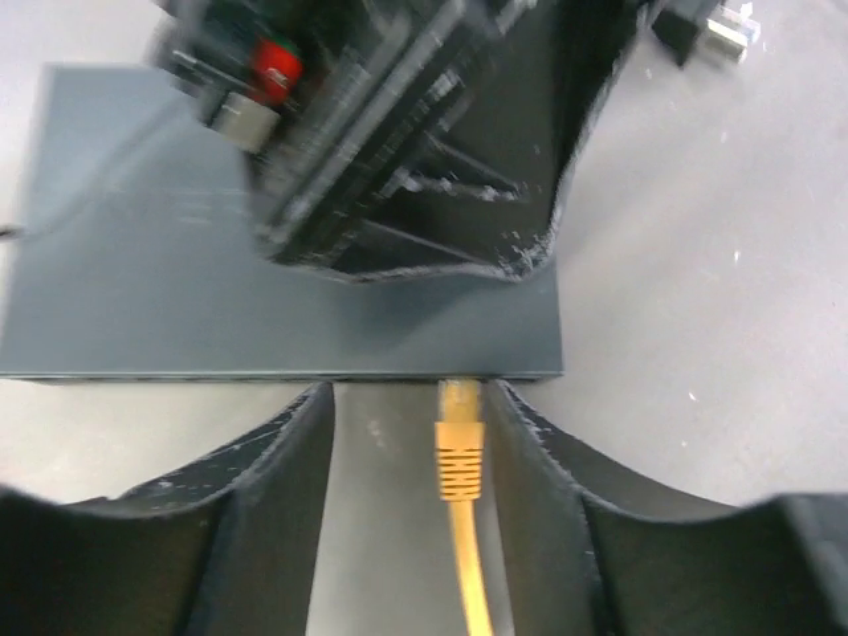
the plug at pixel (687,25) horizontal side vs hand:
right
forward reach from the jaw tips to the plug at pixel (687,25):
11.4 cm
